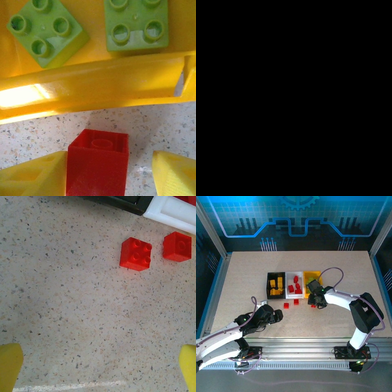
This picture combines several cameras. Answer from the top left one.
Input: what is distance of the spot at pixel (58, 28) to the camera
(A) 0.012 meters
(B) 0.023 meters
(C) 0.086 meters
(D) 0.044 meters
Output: (C)
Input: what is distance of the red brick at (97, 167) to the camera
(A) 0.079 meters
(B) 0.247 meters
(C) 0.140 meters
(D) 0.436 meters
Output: (A)
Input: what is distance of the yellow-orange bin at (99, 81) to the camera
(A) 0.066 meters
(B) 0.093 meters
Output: (A)
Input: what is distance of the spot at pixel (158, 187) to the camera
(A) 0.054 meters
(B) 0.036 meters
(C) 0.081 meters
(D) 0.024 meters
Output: (C)
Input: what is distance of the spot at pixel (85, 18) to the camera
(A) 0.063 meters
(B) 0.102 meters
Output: (B)
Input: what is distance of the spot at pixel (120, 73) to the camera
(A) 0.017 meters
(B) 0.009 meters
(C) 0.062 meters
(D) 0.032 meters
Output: (C)
